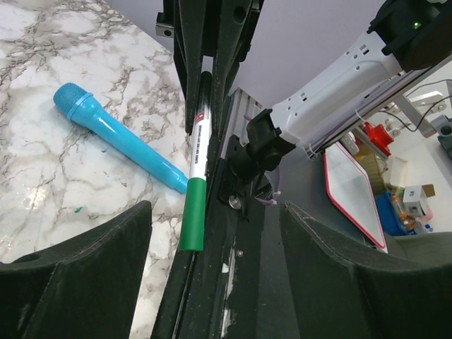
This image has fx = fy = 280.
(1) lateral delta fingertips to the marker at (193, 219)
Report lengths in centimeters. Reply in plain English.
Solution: Measured left/right from the fingertips, the marker at (193, 219) sits 1.1 cm left.
